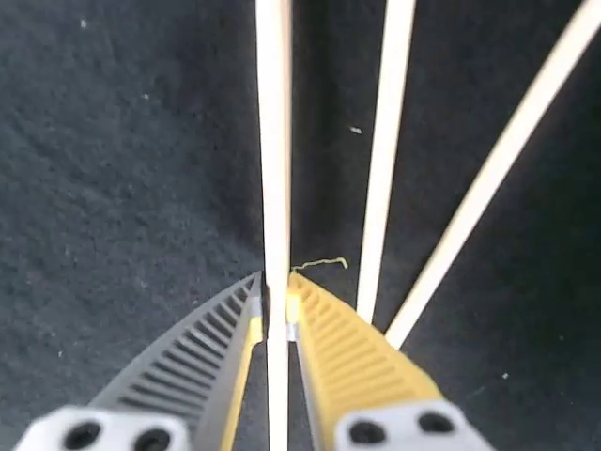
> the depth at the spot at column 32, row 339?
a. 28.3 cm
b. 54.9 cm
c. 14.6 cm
c
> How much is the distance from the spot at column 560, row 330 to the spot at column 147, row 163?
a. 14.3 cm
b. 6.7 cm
a
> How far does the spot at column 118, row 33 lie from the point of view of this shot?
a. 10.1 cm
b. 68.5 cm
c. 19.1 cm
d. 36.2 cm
a
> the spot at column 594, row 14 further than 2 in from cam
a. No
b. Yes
b
